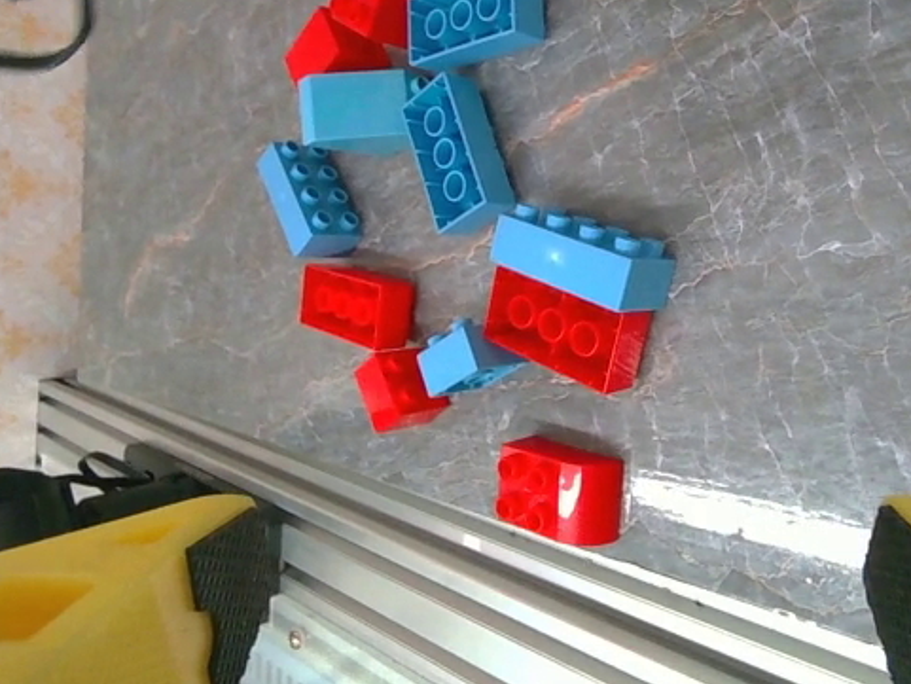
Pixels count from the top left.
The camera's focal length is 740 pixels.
Input: Judging by the photo, is the aluminium rail @ (423,559) more to the left or more to the right than the red brick @ (561,486)?
Output: left
Input: To reach the aluminium rail @ (423,559), does the gripper need to move down or up in the image?
Output: down
